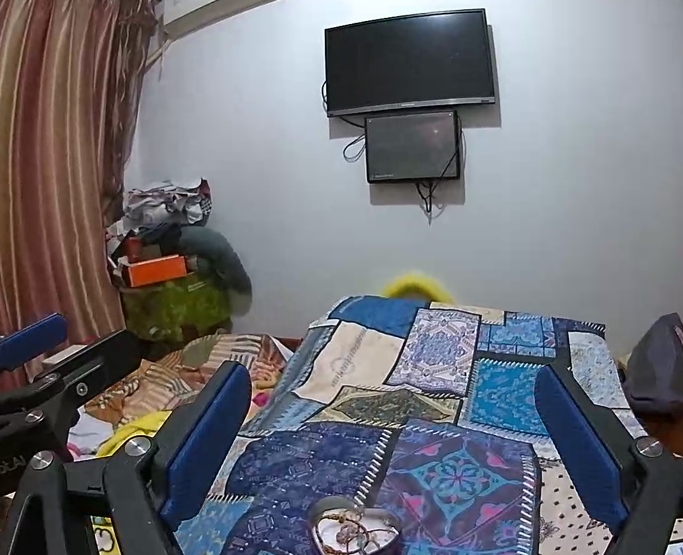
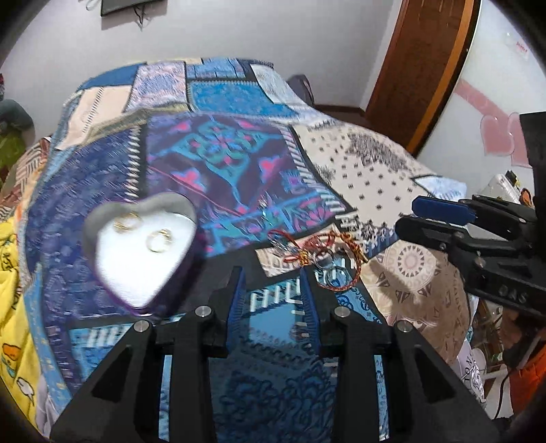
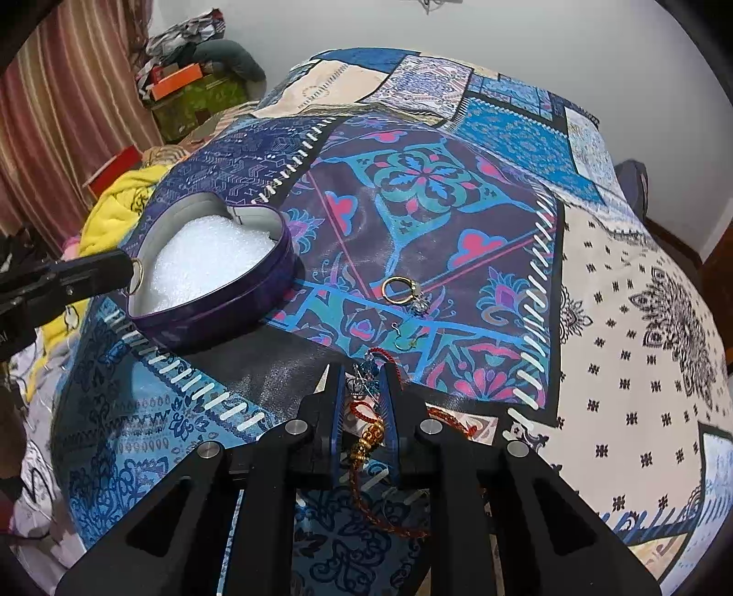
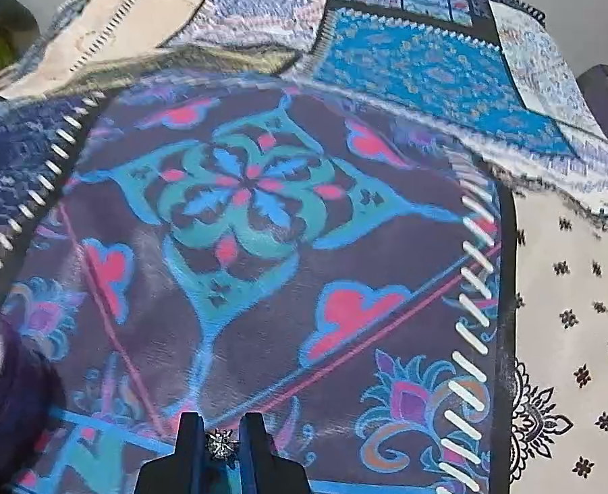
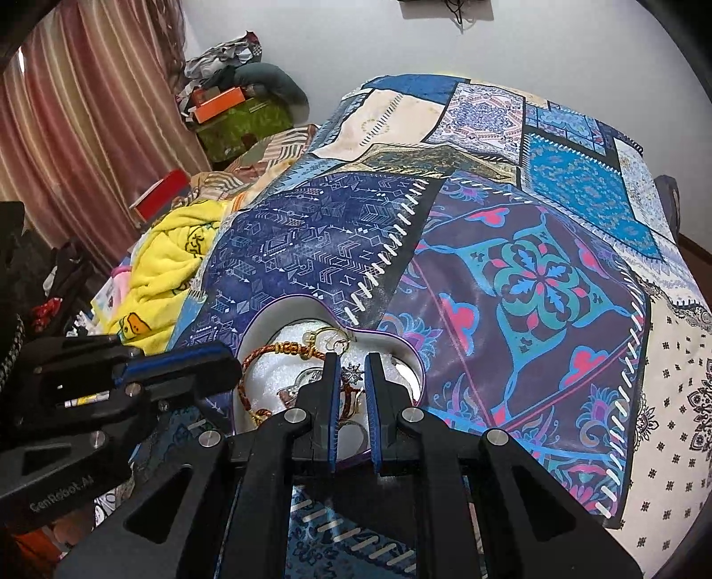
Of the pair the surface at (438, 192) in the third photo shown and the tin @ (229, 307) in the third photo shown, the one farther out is the surface at (438, 192) in the third photo shown.
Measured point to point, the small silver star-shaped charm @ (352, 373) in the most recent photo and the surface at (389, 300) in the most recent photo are 0.06 m apart.
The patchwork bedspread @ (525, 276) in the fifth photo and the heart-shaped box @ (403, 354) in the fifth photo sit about 0.10 m from each other.
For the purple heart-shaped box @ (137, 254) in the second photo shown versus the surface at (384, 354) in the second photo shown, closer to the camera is the surface at (384, 354) in the second photo shown.
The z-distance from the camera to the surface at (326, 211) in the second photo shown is 0.21 m.
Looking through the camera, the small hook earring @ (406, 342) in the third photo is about 0.14 m away.
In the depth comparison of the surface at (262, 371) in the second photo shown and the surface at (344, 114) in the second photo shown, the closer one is the surface at (262, 371) in the second photo shown.
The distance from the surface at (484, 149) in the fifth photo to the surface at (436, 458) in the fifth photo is 0.46 m.
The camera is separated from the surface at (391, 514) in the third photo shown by 0.10 m.
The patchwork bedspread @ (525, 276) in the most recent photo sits 0.15 m from the camera.
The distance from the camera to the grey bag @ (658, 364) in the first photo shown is 1.13 m.
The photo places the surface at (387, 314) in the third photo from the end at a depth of 0.15 m.
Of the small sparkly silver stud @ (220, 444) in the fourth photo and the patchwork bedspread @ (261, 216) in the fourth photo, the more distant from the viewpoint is the patchwork bedspread.
